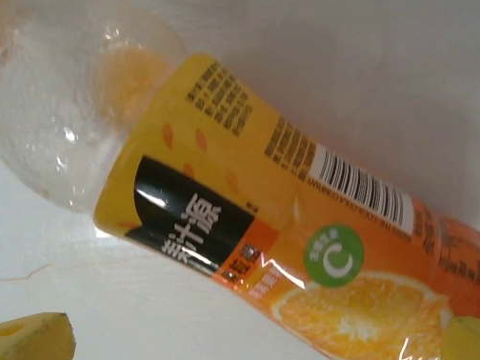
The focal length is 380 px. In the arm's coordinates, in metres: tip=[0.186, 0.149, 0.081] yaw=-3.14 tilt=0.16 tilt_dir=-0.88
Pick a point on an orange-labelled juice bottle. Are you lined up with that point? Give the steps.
Orange-labelled juice bottle: at (310, 247)
Spot straight below the gripper: (261, 303)
Offset right in the image ≈ 0.013 m
Offset up in the image ≈ 0.019 m
Image right, in the arm's axes = (cos(yaw), sin(yaw)) = (cos(-3.14), sin(-3.14)) = (-1.000, -0.002)
Image up, in the arm's axes = (-sin(yaw), cos(yaw)) = (0.002, -1.000)
Move = offset right × image right + offset up × image up = 0.013 × (-1.000, -0.002) + 0.019 × (0.002, -1.000) = (-0.013, -0.019) m
Goal = tip + move = (0.186, 0.149) + (-0.013, -0.019) = (0.173, 0.130) m
Distance to move = √((-0.013)² + (-0.019)²) = 0.023 m
Lined up (within 0.02 m)? 0.023 ≥ 0.02, so no
